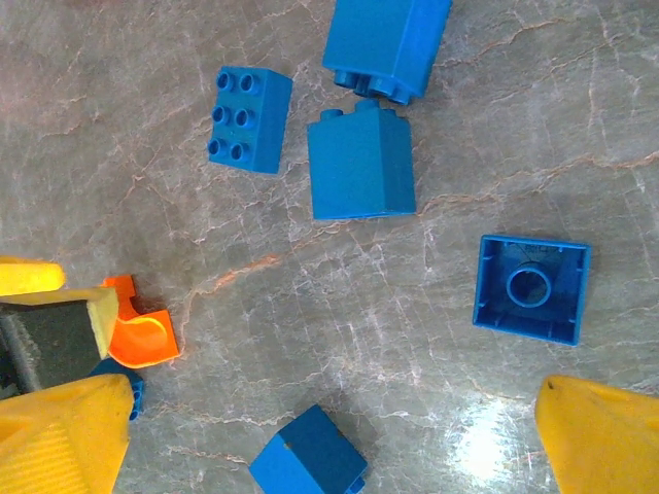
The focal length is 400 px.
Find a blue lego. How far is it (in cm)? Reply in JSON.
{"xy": [250, 110], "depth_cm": 19.1}
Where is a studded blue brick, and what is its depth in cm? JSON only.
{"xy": [360, 149], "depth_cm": 14.8}
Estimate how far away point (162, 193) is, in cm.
26.2
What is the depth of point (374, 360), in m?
0.19
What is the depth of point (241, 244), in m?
0.23
